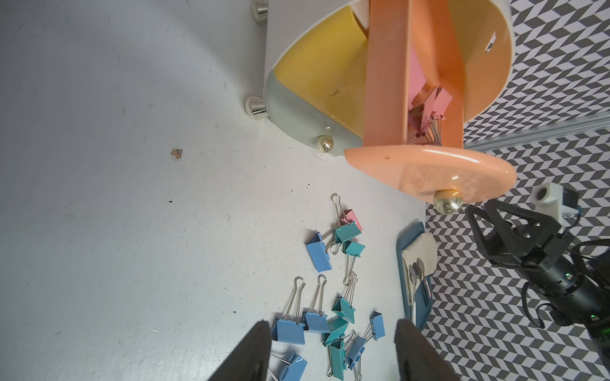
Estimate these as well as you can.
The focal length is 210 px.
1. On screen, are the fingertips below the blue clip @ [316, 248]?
Yes.
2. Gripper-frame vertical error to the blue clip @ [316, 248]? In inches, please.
5 inches down.
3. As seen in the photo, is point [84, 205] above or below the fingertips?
Above.
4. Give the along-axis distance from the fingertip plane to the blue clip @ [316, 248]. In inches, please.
8 inches.
